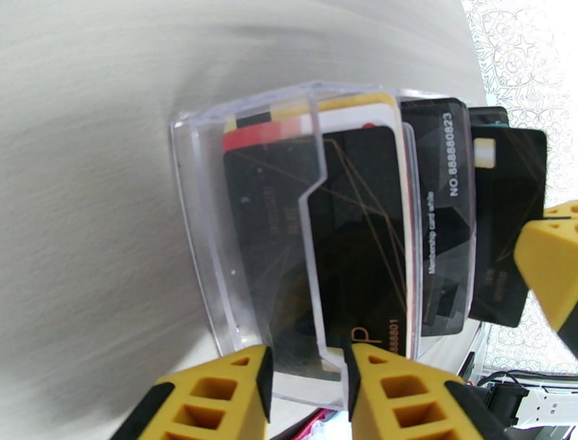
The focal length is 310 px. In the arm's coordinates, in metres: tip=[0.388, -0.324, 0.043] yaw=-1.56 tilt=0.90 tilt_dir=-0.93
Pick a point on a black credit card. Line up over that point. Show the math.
Black credit card: pixel (510, 185)
Where the gripper would land: (304, 365)
Gap right in the image ≈ 0.057 m
Gap up in the image ≈ 0.059 m
Image right, in the arm's axes = (cos(yaw), sin(yaw)) = (cos(-1.56), sin(-1.56)) = (0.011, -1.000)
Image up, in the arm's axes = (-sin(yaw), cos(yaw)) = (1.000, 0.011)
Move = gap right × image right + gap up × image up = 0.057 × (0.011, -1.000) + 0.059 × (1.000, 0.011) = (0.060, -0.056) m
Target = tip + move = (0.388, -0.324) + (0.060, -0.056) = (0.448, -0.380) m
Distance to move = √(0.060² + (-0.056)²) = 0.082 m
Already lined up (within 0.02 m)? 0.082 ≥ 0.02, so no
